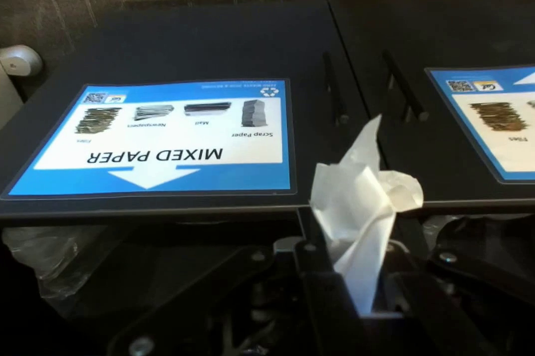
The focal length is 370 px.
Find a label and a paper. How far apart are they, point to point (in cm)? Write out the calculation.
Label: pixel (145, 140), depth ≈ 40.9 cm
Paper: pixel (360, 195), depth ≈ 13.6 cm
Offset across the image ≈ 17.4 cm
Depth offset = 40.9 − 13.6 = 27.3 cm
Distance = √(offset across the image² + depth offset²) = √(17.4² + 27.3²) = 32.4 cm
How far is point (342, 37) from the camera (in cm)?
59.5
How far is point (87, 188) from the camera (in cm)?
35.7
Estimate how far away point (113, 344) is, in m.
0.08
